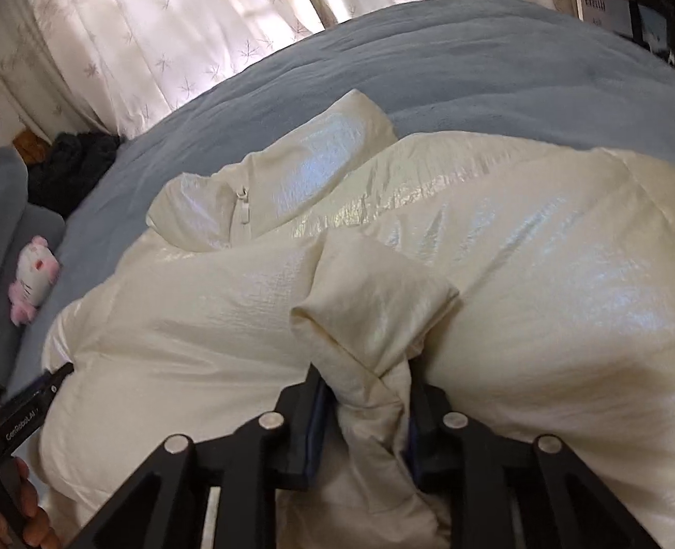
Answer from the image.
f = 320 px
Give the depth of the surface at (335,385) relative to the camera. 9.3 centimeters
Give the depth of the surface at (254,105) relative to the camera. 47.8 centimeters
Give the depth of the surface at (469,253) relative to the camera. 11.7 centimeters
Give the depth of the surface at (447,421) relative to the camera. 7.4 centimeters
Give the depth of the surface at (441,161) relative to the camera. 18.5 centimeters
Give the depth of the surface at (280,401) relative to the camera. 9.0 centimeters
